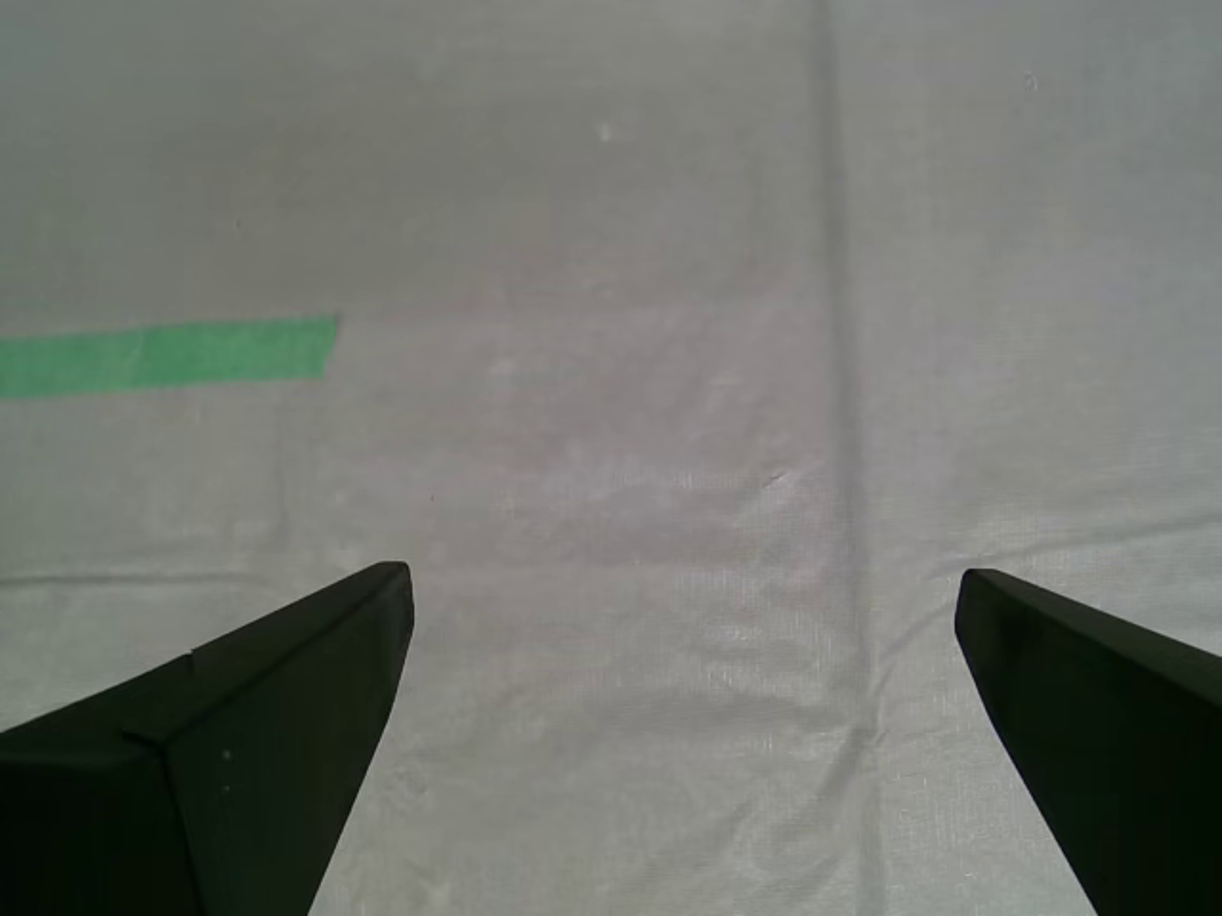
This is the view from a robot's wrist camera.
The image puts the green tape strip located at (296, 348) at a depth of 23.7 centimeters.
